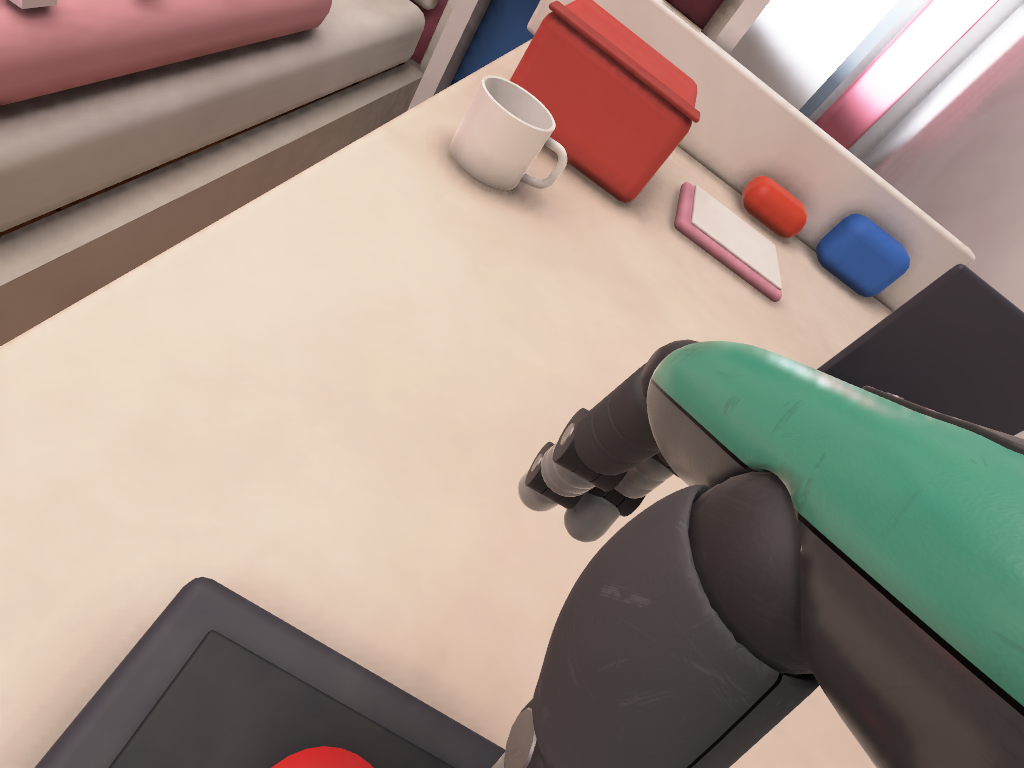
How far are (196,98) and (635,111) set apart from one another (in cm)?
79.0

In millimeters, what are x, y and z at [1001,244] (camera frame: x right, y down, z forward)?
(1090, -311, 1357)

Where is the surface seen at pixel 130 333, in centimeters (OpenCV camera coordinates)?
(-23.5, -3.1, 37.6)

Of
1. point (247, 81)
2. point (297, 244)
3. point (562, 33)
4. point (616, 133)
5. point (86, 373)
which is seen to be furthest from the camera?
point (247, 81)

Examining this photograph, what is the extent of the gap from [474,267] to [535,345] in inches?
4.13

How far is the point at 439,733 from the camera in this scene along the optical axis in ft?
0.87

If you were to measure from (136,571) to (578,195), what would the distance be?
72.8 cm

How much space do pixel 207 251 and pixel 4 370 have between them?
0.524 ft

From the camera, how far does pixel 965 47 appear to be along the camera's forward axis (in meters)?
2.01

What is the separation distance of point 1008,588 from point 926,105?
2.61 meters

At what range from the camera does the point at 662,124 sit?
839 millimetres

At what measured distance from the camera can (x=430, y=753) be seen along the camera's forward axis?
0.26 metres

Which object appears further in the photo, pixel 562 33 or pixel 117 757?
pixel 562 33

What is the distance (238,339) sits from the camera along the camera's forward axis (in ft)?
1.36

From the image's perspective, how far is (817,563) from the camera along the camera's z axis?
79 mm

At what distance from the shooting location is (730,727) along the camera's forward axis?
0.298 ft

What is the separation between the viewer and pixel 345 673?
0.26m

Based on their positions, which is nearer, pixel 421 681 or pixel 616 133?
pixel 421 681

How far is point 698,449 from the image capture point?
0.12m

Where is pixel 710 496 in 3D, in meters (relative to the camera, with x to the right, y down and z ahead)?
(0.032, 0.018, 0.099)

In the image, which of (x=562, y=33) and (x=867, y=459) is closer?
(x=867, y=459)

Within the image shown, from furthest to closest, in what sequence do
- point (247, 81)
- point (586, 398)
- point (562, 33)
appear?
point (247, 81) > point (562, 33) > point (586, 398)

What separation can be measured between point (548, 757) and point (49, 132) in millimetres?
1075
